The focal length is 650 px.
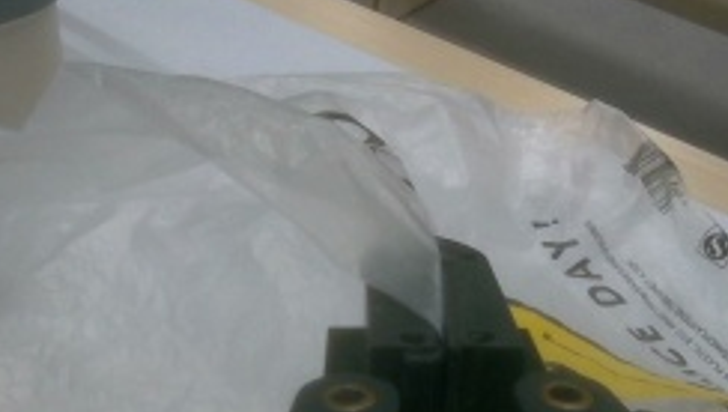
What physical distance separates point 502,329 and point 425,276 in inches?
0.79

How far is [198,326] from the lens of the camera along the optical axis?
266mm

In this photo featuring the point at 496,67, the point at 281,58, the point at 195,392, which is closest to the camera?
the point at 195,392

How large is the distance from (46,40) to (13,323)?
14.0 centimetres

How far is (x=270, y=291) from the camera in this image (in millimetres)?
285

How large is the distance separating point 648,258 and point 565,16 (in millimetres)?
2060

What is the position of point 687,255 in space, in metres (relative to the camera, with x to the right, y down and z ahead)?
(0.144, 0.022, 0.287)

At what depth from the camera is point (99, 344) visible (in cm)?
25.4

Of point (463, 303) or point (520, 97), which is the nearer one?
point (463, 303)

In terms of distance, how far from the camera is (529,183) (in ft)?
1.069

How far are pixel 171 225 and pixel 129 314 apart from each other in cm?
5.2

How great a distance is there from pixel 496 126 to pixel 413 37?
213 mm

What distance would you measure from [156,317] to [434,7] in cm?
195.3

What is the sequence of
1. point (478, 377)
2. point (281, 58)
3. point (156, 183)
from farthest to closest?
point (281, 58)
point (156, 183)
point (478, 377)

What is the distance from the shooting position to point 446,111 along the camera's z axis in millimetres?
326

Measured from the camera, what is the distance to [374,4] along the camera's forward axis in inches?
73.41

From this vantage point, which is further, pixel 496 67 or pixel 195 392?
pixel 496 67

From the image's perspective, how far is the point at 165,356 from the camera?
25.3 centimetres

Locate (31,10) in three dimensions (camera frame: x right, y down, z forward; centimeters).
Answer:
(-14.9, -8.7, 29.6)

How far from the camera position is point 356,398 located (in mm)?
71

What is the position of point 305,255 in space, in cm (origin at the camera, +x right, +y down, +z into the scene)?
(-2.7, 2.3, 30.0)

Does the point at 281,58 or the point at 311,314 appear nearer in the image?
the point at 311,314

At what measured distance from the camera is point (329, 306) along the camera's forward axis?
282 millimetres
